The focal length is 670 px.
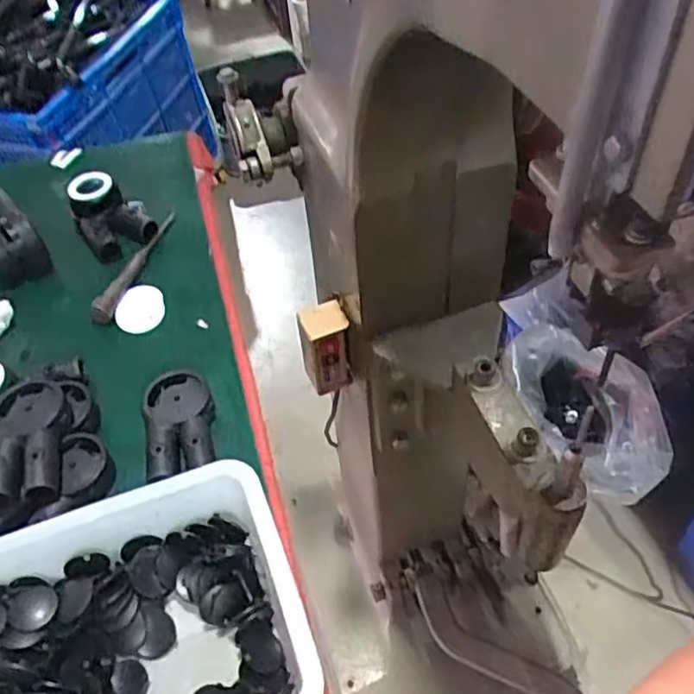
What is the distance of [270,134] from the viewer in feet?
2.280

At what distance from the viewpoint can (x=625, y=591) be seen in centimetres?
129.0

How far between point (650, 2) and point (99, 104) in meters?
1.406

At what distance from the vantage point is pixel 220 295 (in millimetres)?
643

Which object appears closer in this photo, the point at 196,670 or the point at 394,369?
the point at 196,670

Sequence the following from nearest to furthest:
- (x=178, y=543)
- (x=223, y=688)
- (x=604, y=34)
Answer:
(x=604, y=34)
(x=223, y=688)
(x=178, y=543)

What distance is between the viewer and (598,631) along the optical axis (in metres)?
1.247

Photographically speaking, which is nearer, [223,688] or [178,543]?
[223,688]

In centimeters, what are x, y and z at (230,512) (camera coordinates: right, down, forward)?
(-8.4, 11.9, 48.3)

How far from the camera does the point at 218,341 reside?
0.622 meters

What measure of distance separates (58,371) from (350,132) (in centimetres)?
31.8

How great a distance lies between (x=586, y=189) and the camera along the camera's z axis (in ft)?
0.953

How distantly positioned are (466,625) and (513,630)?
109mm

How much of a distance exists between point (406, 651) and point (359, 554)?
0.178 m

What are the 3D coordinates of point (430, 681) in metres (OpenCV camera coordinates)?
(0.141, 0.566, 1.135)

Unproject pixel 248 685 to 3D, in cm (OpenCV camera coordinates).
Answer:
(-6.1, 20.9, 41.4)

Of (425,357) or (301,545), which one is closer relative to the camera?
(425,357)

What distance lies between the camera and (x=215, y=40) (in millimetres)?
2277

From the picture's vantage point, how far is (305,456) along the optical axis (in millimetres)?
1437

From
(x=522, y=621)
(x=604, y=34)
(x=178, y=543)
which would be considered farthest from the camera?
(x=522, y=621)

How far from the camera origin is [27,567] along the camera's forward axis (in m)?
0.453

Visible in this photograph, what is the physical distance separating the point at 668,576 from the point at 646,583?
43mm

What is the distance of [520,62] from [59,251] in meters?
0.570
